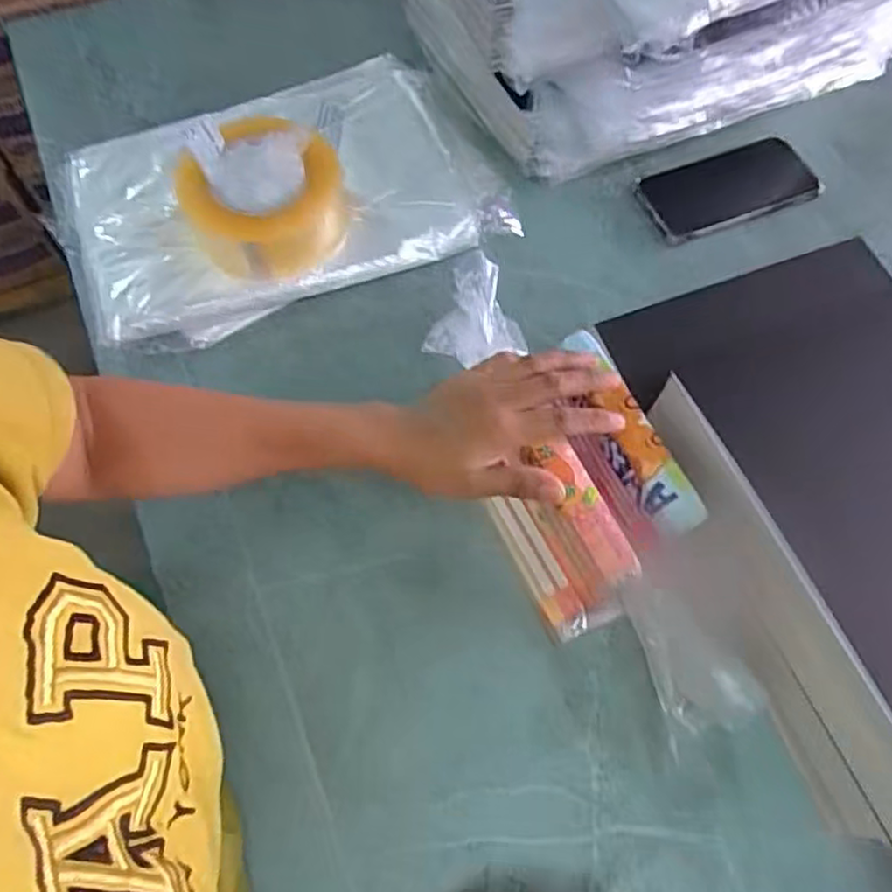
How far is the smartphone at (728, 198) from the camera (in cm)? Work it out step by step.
Edge pixels: (648, 214), (806, 162)
Actual span parallel to the image plane: about 16.0 cm
Apparent span = sqrt((806 - 648)^2 + (214 - 162)^2) = 166 px
Focal length: about 680 px
Depth = focal length * actual span / apparent span = 680 * 16.0 / 166 = 65.5 cm
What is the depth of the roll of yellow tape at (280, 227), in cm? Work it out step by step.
Edge pixels: (175, 197), (348, 197)
Actual span parallel to the image plane: about 14.9 cm
Apparent span = 348 - 175 = 173 px
Depth = focal length * actual span / apparent span = 680 * 14.9 / 173 = 58.6 cm
